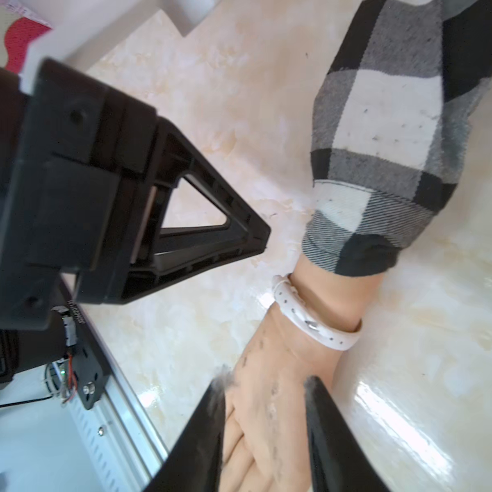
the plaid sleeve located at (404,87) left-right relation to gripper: right
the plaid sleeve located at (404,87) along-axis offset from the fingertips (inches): 2.8
